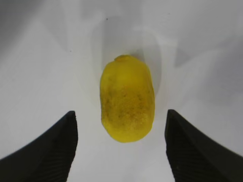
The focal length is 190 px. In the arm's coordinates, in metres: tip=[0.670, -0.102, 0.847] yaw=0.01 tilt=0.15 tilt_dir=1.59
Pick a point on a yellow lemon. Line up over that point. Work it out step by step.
Yellow lemon: pixel (127, 98)
Where the gripper would land: (120, 118)
Gap right in the picture ≈ 0.004 m
Gap up in the picture ≈ 0.014 m
Picture right, in the arm's axes = (cos(yaw), sin(yaw)) = (cos(0.01), sin(0.01)) = (1.000, 0.010)
Picture up, in the arm's axes = (-sin(yaw), cos(yaw)) = (-0.010, 1.000)
Move = gap right × picture right + gap up × picture up = 0.004 × (1.000, 0.010) + 0.014 × (-0.010, 1.000) = (0.004, 0.014) m
New position = tip + move = (0.670, -0.102) + (0.004, 0.014) = (0.674, -0.088) m
Distance to move = √(0.004² + 0.014²) = 0.015 m
Lined up already (within 0.02 m)? 0.015 < 0.02, so yes
